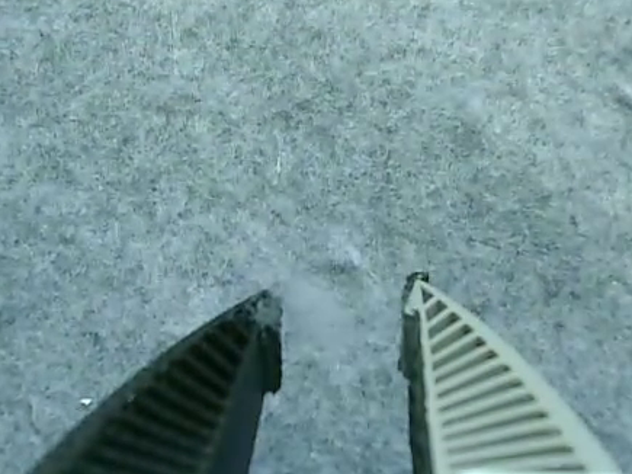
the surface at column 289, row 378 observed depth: 16.1 cm
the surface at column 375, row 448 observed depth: 15.6 cm
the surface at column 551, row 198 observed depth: 16.0 cm
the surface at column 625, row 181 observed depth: 15.9 cm
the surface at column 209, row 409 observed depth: 10.0 cm
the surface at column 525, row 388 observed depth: 9.7 cm
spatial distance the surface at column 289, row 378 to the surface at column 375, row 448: 2.6 cm
